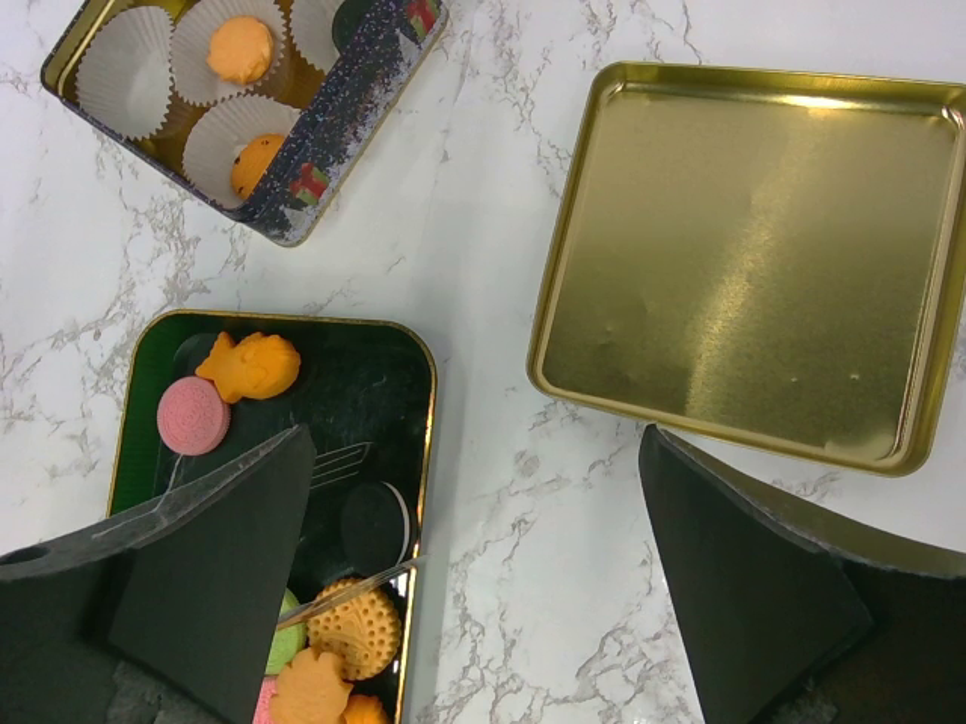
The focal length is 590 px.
If the gripper stays put, must the pink cookie at (192, 414) move to the right to align with it? Answer yes or no.
yes
With the gripper held still, toward which side of the image should the fish-shaped orange cookie at (257, 368) be moved to come in line with it?
right
Would a 180 mm advance along the gripper axis move the fingertips beyond the level of the pink cookie at (192, 414)? Answer yes or no.
yes
